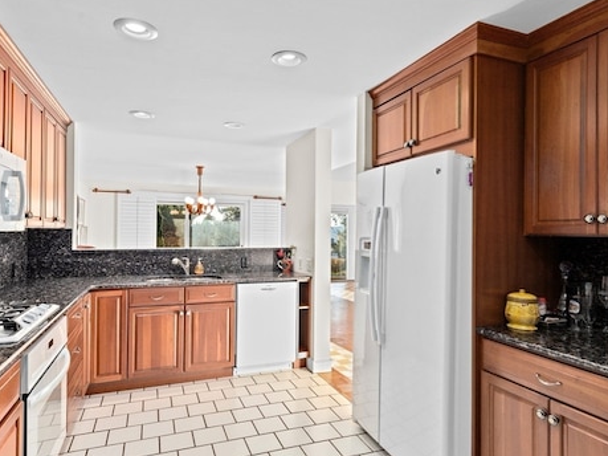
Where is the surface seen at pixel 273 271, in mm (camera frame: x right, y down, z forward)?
(-323, 450, 4425)

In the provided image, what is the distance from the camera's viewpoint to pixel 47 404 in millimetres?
1931

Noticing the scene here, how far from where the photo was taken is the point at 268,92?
9.50 ft

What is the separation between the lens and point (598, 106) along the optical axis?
5.98 ft

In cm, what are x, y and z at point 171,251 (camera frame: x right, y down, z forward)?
(-132, 23, 417)

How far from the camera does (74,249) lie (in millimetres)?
3847

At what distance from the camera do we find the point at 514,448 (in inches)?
72.6

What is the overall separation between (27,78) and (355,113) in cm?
226

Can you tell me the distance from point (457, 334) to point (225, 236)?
692 centimetres

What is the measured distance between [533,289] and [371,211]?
95 centimetres

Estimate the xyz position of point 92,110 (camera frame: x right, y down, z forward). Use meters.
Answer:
(-1.72, -0.95, 3.36)

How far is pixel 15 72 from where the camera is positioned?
2330 millimetres

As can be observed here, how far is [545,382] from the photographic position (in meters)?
1.70

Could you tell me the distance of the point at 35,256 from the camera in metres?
3.72

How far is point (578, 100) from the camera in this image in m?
1.91

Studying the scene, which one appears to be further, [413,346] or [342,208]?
[342,208]

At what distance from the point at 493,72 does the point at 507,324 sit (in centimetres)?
124

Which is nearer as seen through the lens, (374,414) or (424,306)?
(424,306)

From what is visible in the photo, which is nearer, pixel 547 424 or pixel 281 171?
pixel 547 424

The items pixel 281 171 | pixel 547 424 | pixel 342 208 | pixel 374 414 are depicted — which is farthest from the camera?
pixel 342 208

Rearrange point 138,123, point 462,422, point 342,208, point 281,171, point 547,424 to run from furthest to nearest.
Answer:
point 342,208 → point 281,171 → point 138,123 → point 462,422 → point 547,424

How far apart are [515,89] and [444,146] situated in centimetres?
44

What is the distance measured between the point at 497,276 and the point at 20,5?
2.53 metres
